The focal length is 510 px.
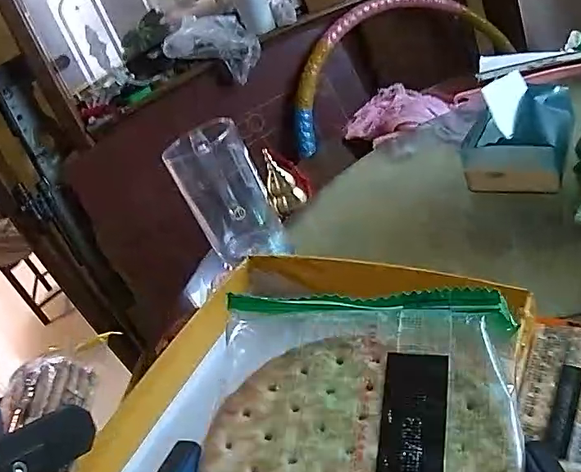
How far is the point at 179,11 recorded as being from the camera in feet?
4.316

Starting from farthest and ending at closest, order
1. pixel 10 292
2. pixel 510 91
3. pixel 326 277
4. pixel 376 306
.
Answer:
1. pixel 10 292
2. pixel 510 91
3. pixel 326 277
4. pixel 376 306

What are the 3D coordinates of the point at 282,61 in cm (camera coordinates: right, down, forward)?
(-3.2, -47.0, 129.9)

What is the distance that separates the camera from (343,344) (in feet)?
0.383

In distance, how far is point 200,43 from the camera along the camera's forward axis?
1.244 meters

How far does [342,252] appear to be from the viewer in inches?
17.40

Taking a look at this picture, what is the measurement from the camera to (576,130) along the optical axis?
466mm

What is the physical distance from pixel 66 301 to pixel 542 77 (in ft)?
7.816

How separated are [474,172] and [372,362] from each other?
347 millimetres

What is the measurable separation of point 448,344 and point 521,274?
0.261 metres

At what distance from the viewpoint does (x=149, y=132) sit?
3.965ft

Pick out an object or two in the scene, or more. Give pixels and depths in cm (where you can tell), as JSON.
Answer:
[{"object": "clear glass", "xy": [220, 188]}, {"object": "tissue box", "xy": [515, 140], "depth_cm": 38.4}, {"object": "yellow tray", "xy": [167, 386], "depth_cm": 34.4}]

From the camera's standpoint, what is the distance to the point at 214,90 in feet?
4.095

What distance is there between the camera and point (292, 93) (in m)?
1.327

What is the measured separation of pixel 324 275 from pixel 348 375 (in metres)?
0.256

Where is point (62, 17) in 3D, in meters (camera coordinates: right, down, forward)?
(-0.633, -0.616, 1.197)

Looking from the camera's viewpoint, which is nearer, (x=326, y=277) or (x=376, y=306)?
(x=376, y=306)

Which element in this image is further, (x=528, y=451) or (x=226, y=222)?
(x=226, y=222)
